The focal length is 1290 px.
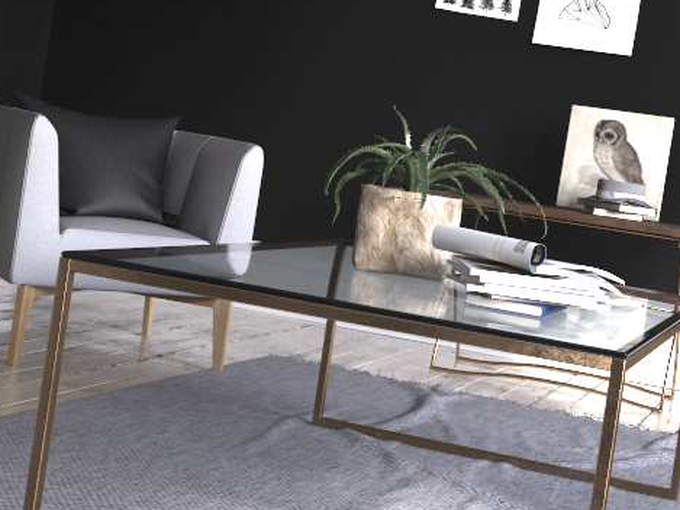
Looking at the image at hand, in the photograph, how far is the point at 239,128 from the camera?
628 cm

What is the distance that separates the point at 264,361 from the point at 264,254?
6.20 ft

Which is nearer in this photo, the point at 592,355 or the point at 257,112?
the point at 592,355

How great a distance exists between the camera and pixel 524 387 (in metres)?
5.05

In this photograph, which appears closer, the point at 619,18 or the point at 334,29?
the point at 619,18

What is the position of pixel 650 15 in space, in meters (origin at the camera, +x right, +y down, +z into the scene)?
(1.37, -1.06, 5.54)

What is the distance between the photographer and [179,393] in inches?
161

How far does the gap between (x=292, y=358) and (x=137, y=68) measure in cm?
212

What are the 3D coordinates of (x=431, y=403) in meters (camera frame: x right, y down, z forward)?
(0.31, 0.50, 4.34)

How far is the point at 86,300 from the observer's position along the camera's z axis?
585 centimetres

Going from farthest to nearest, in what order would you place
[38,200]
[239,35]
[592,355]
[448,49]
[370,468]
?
[239,35] > [448,49] > [38,200] > [370,468] > [592,355]

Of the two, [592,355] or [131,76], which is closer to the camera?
[592,355]

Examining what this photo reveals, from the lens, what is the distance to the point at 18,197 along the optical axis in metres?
4.18

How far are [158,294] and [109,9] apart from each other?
241 centimetres

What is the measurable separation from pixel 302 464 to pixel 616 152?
2474 mm

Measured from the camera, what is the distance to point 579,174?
5.36m

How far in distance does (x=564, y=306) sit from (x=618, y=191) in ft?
8.01

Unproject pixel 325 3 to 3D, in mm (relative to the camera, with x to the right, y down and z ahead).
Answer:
(-70, -1196, 6098)

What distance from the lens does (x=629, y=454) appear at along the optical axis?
3.99 meters

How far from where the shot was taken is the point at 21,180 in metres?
4.17

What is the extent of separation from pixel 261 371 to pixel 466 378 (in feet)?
2.92

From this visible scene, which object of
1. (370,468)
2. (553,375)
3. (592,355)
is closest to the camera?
(592,355)

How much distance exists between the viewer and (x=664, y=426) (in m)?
4.61
